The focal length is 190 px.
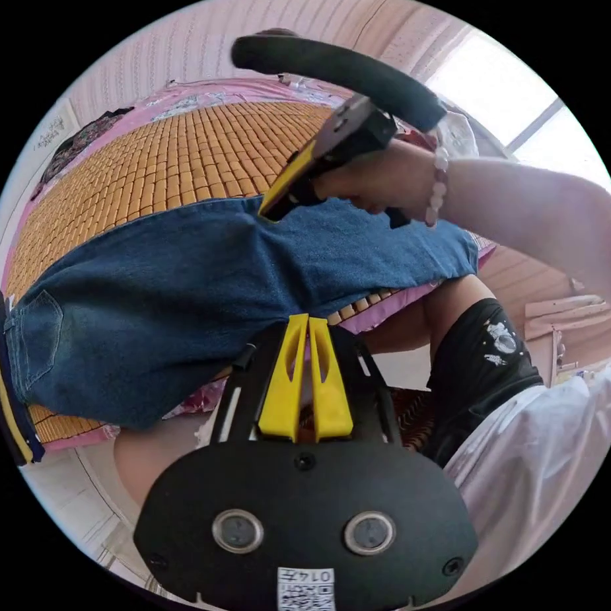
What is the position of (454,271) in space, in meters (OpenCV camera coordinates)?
(0.393, -0.095, 0.393)

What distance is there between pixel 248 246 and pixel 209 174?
0.763 ft

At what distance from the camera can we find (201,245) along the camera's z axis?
9.64 inches

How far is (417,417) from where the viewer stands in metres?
0.322

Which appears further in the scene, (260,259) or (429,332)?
(429,332)

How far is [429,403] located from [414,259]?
1.094 ft

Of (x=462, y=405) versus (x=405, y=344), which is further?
(x=405, y=344)

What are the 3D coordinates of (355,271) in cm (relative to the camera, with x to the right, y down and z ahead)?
(8.0, -5.6, 29.2)

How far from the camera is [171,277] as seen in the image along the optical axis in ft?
0.726

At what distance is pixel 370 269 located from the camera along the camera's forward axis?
0.991 ft

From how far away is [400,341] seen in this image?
61.2 cm

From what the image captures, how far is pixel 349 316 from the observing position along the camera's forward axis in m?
0.291

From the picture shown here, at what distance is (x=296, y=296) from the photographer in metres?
0.260

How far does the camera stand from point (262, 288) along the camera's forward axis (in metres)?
0.248

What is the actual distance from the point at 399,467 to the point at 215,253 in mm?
289

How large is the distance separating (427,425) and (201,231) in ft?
1.811

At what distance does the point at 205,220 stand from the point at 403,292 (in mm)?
392

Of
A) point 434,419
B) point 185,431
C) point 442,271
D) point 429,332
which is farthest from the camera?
point 429,332

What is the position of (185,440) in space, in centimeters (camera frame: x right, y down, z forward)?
(-18.4, 19.9, 19.9)

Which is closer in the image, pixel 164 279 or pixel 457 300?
pixel 164 279

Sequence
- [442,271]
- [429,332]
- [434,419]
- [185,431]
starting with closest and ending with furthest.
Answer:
[185,431] < [434,419] < [442,271] < [429,332]

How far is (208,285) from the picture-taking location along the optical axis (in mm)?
231

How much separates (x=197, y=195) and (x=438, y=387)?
0.637 metres
